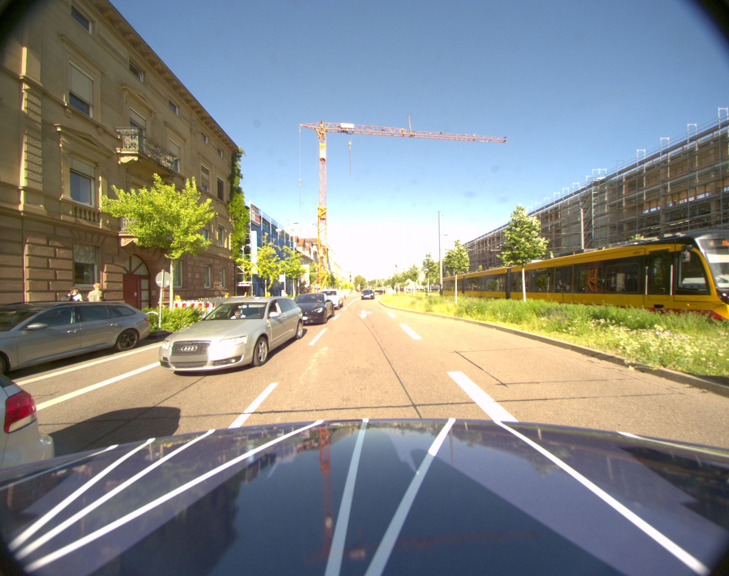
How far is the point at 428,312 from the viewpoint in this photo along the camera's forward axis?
1393cm

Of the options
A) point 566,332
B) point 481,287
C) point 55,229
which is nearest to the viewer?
point 566,332

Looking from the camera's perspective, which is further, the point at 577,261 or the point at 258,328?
the point at 577,261

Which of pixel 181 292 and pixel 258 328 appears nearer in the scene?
pixel 258 328

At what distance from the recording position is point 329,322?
42.2 feet

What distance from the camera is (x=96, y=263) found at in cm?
1169

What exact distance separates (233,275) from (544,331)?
23.7 metres

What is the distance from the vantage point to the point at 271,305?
6820 millimetres

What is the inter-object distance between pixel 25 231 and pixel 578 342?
18280 mm

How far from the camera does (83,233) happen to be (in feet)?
36.0

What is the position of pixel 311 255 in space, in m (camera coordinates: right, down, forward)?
(-13.04, -8.38, 61.00)

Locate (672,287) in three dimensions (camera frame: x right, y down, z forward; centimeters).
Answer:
(1172, -14, 978)

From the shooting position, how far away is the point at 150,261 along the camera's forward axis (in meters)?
14.7

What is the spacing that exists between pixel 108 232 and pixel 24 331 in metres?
9.15

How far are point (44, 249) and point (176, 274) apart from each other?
7547 millimetres

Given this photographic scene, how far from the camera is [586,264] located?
13.1 metres

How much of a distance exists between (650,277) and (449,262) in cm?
1265

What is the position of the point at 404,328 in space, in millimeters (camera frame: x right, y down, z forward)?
(1577, 1524, 10402)

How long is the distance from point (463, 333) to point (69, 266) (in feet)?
51.4

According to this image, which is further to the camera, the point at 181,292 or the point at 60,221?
the point at 181,292

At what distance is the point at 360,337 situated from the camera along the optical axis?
8.75m

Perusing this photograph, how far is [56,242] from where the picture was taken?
10006mm

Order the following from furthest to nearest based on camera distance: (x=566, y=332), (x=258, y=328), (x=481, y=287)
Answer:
(x=481, y=287), (x=566, y=332), (x=258, y=328)
